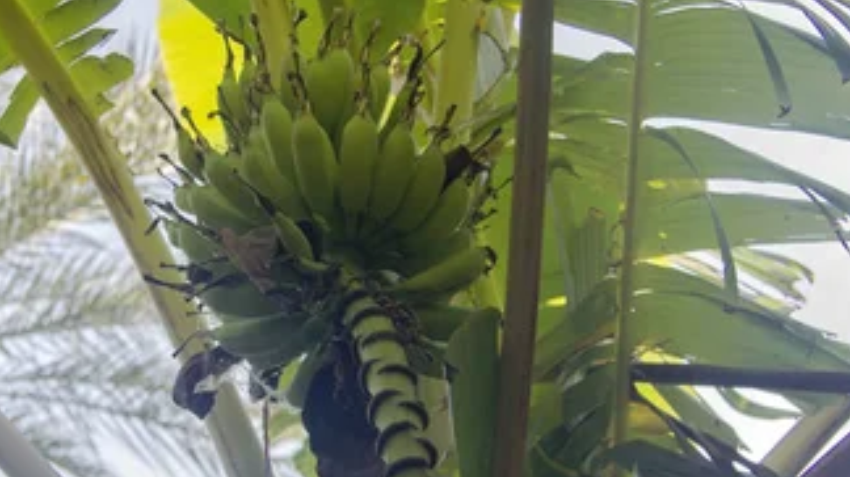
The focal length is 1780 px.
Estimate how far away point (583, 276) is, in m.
2.21
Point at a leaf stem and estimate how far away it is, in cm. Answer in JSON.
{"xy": [623, 357], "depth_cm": 204.4}
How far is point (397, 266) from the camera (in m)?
1.89
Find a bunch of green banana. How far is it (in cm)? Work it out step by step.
Position in the image: (321, 197)
Edge pixels: (190, 286), (447, 129)
Size in the image = √((447 - 190)² + (286 - 129)²) = 301 px
Real size ≈ 31.4 cm
Depth = focal length × real size / size in the image = 1780 × 31.4 / 301 = 185.7 cm
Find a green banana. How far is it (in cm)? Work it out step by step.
Position in the image: (316, 166)
Edge pixels: (305, 114), (326, 221)
Size in the image = √((326 - 305)² + (221 - 114)²) = 109 px
Real size ≈ 11.1 cm
Depth = focal length × real size / size in the image = 1780 × 11.1 / 109 = 181.3 cm
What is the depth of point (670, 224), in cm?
249.9
